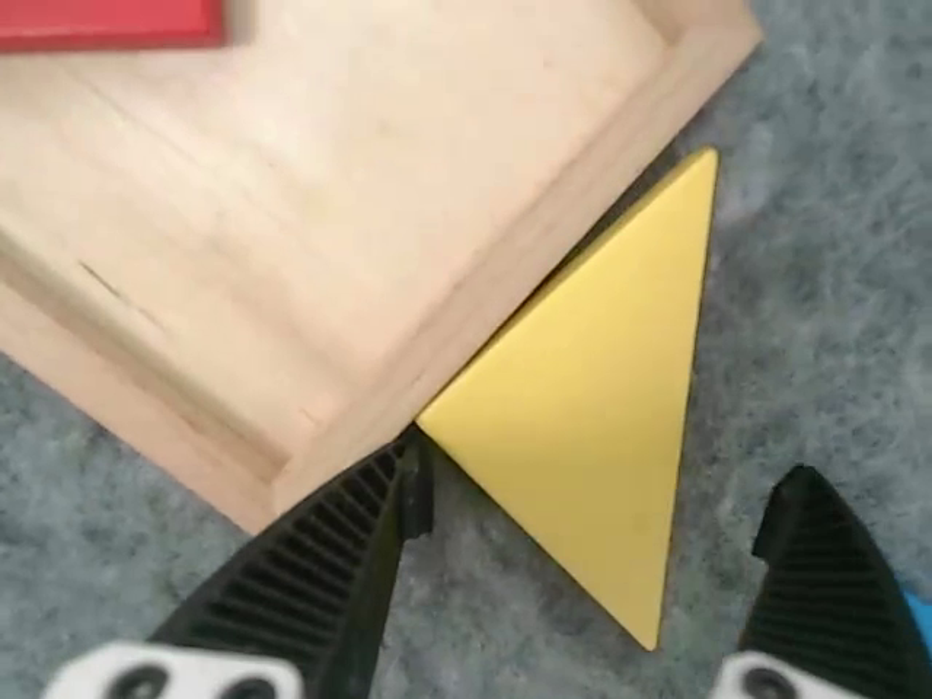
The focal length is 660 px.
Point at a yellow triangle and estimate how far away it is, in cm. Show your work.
Pixel: (564, 415)
Opposite edges: (462, 372), (686, 400)
Apparent size = sqrt((686 - 462)^2 + (400 - 372)^2) = 226 px
Real size: about 4.6 cm
Distance from the camera = focal length * real size / apparent size = 660 * 4.6 / 226 = 13.4 cm
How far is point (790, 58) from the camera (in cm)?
13.5
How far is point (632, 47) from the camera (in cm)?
12.9
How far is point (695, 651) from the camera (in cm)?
15.5
